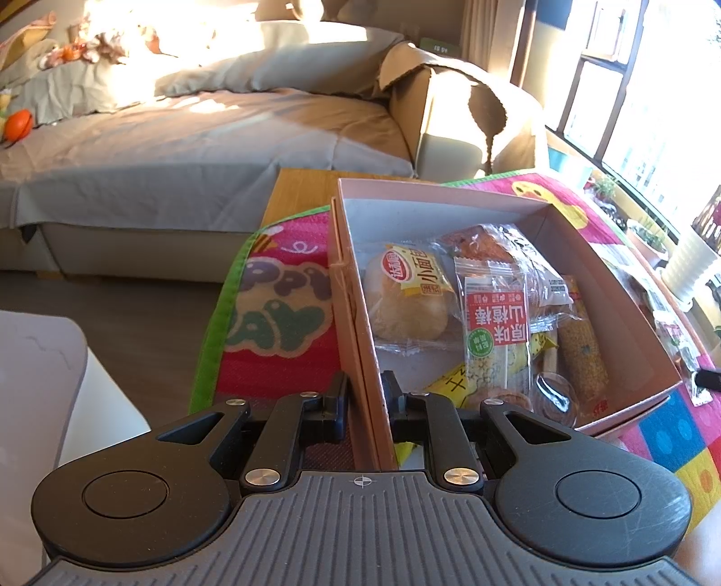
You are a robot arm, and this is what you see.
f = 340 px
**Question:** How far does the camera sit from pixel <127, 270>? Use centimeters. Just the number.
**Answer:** 77.3

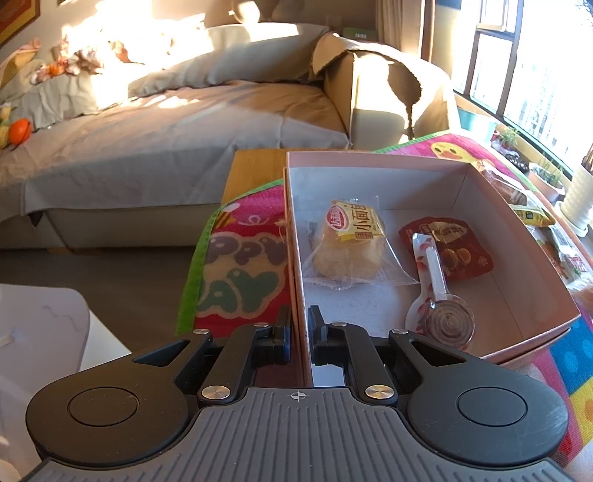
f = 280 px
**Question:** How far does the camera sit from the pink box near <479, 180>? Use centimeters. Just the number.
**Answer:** 22.6

